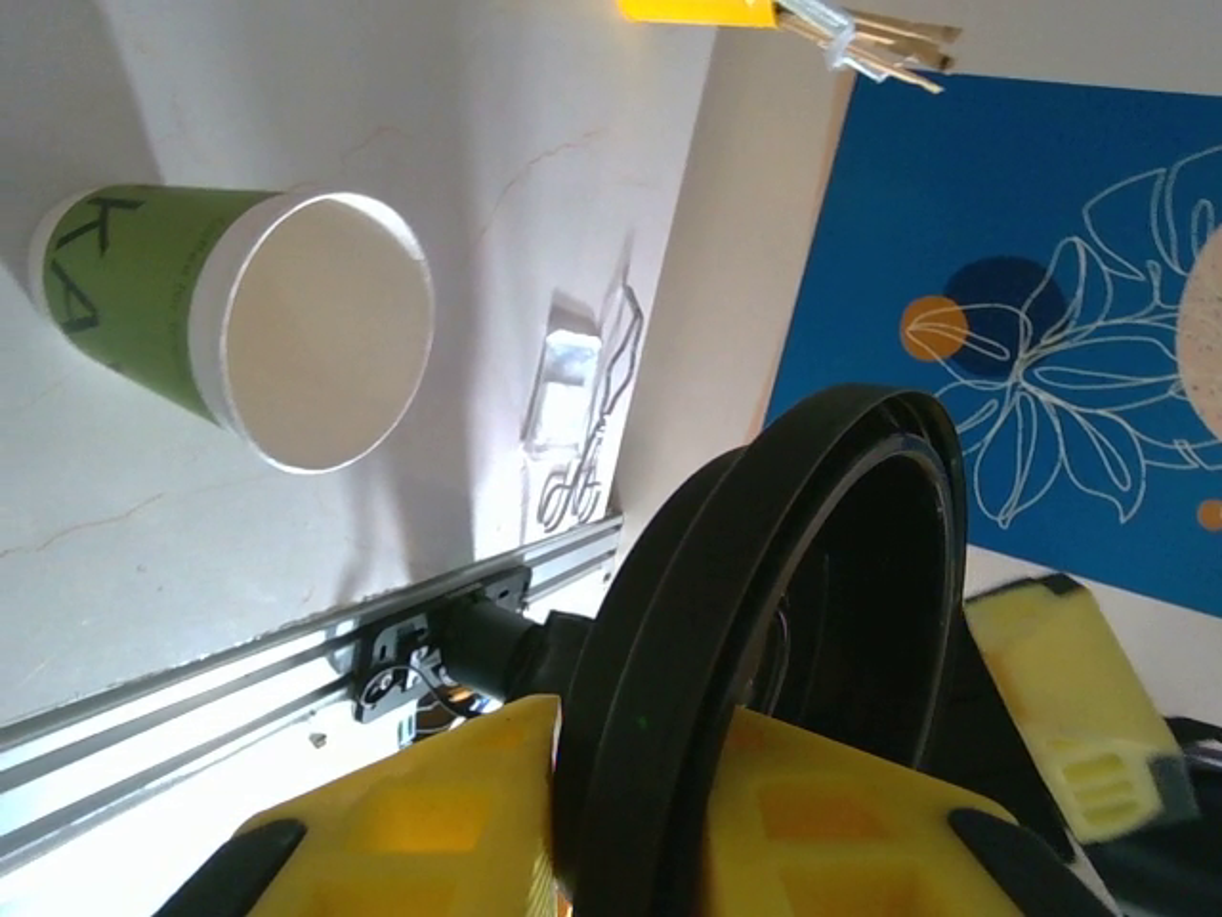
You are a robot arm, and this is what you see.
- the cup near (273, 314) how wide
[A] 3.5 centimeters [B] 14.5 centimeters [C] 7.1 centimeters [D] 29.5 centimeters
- C
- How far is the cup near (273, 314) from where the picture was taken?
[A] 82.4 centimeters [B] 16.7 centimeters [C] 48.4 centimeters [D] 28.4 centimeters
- D
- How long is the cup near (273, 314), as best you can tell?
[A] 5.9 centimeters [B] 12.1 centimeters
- B
